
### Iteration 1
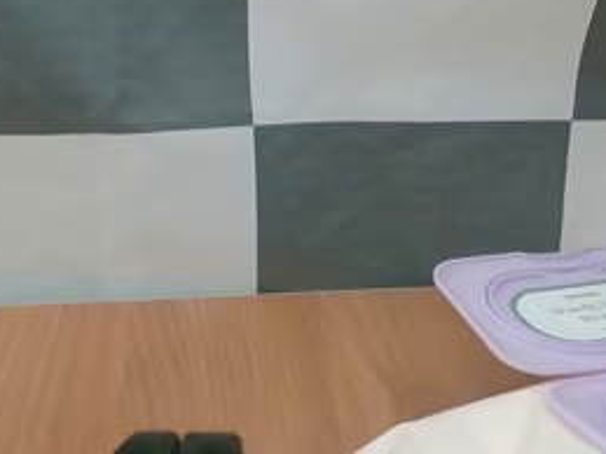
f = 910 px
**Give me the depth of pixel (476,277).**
Approx. 0.32 m.

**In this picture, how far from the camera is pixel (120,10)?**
Approx. 0.39 m.


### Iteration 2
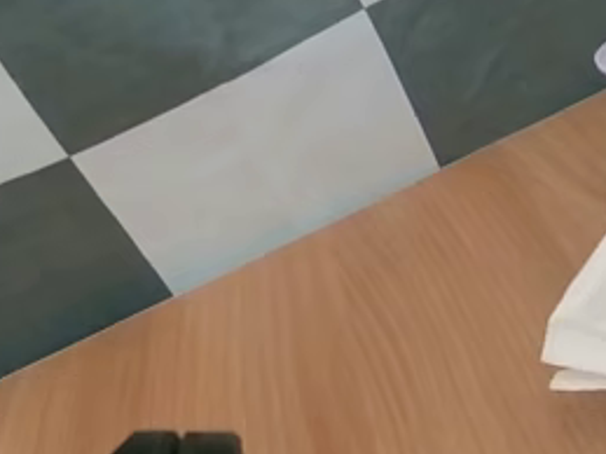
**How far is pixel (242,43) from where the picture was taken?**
Approx. 0.41 m.

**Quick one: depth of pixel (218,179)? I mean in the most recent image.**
Approx. 0.44 m.

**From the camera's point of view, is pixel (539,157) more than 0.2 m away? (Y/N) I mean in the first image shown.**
Y.

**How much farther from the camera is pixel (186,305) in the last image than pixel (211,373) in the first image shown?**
0.07 m.

